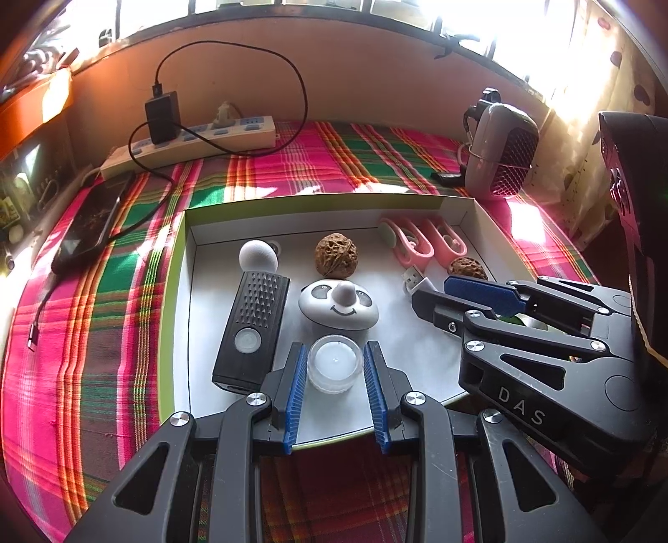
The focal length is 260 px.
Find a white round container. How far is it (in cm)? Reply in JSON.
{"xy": [335, 357], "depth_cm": 11.7}
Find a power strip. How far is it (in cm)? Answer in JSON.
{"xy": [254, 133], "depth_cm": 26.6}
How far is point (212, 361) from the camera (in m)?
0.126
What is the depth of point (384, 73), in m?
0.325
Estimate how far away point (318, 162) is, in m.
0.272
